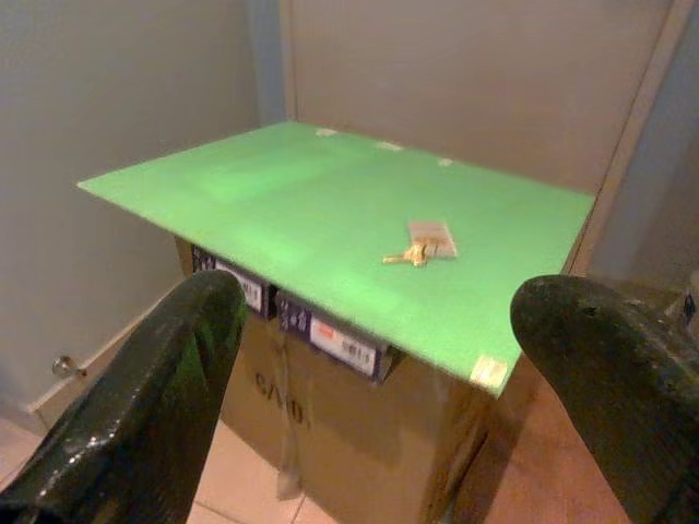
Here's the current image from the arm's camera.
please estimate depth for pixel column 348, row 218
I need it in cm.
56.0 cm
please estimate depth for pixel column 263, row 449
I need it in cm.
80.1 cm
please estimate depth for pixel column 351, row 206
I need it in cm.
59.1 cm
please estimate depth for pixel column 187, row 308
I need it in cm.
7.8 cm
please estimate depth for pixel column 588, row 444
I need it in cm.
8.3 cm
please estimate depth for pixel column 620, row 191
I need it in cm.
107.2 cm
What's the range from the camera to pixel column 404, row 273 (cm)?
46.9 cm
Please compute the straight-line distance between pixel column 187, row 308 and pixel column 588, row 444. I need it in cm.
7.8 cm
